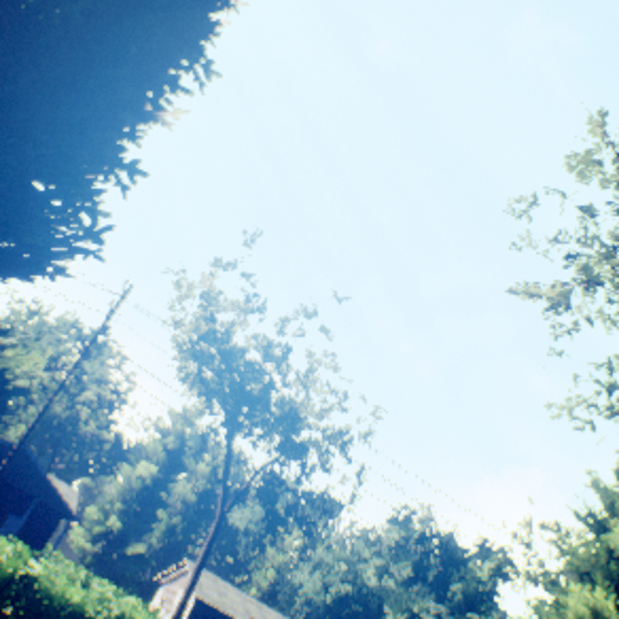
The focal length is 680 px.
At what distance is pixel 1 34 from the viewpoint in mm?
13842

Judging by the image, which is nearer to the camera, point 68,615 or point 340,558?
point 68,615

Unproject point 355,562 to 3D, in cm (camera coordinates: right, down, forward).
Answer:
(485, 2652, 7610)

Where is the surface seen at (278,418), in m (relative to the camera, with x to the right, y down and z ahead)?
(-1.73, 5.79, 38.61)

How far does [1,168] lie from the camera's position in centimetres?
1271

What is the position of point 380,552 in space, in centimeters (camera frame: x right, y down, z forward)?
(801, 2686, 8035)

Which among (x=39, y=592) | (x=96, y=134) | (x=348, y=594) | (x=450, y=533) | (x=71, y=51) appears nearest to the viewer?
(x=71, y=51)

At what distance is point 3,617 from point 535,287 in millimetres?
20313

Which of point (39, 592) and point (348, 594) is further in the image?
point (348, 594)

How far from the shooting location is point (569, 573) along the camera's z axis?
31078mm

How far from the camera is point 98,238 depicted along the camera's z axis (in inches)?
599

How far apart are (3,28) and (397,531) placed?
76.9 metres

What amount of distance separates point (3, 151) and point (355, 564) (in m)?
72.8

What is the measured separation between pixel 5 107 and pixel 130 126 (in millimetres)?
4301

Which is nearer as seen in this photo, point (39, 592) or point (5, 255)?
point (5, 255)

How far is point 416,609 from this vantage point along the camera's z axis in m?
70.3

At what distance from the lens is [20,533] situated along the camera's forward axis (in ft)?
154

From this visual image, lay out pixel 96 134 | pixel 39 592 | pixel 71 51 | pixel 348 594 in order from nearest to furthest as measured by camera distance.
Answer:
pixel 71 51 → pixel 96 134 → pixel 39 592 → pixel 348 594

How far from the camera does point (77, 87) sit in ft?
46.9

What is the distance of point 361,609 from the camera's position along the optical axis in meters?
72.0

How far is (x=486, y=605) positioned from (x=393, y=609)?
39.2 ft

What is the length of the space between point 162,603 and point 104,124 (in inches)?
2245

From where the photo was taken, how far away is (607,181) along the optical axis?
20.7 m
